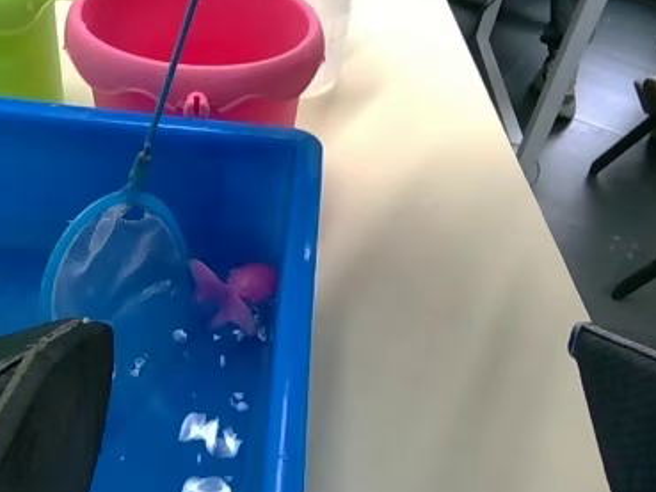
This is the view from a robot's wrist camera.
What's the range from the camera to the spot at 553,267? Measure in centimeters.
~34 cm
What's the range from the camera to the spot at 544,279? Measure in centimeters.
~34 cm
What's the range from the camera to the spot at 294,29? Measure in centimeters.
~31 cm
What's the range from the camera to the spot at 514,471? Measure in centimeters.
~24 cm
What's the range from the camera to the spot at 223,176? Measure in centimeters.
~26 cm
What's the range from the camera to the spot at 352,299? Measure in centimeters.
~30 cm
